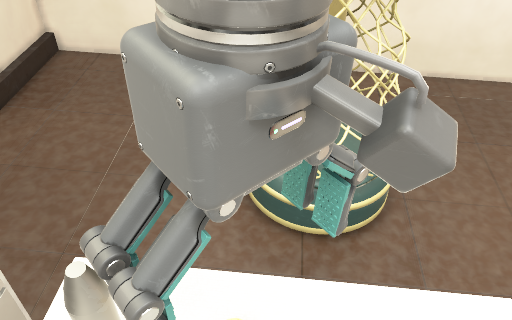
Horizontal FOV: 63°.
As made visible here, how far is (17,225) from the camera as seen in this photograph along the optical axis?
149.3cm

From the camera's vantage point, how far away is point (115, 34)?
2397 millimetres

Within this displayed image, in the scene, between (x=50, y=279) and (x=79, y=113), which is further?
(x=79, y=113)

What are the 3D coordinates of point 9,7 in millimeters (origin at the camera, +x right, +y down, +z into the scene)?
(-1229, -760, 2096)

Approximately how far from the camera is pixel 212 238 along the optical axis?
1476mm

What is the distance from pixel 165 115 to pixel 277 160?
0.050 metres

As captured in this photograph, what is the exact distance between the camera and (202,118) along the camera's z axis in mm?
133

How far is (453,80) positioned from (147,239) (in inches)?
74.27

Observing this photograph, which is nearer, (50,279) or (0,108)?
(50,279)

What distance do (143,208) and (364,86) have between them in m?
2.235

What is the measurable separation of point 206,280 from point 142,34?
28.6 centimetres

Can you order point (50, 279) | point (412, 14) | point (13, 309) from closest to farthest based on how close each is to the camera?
point (13, 309) → point (50, 279) → point (412, 14)

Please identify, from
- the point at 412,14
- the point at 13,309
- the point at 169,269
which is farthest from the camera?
the point at 412,14

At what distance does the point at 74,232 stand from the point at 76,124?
66.1cm

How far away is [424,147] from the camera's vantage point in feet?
0.428

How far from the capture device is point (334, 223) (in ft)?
0.861

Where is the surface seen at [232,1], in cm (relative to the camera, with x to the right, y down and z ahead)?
(-0.7, -4.6, 12.1)

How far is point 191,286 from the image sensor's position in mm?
384

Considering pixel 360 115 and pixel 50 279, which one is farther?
pixel 50 279

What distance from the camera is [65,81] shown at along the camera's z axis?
87.84 inches

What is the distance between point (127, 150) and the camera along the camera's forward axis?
71.70 inches

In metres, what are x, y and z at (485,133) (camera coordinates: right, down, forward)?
(1.090, -0.126, 1.996)

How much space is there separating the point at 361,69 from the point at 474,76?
0.630 m
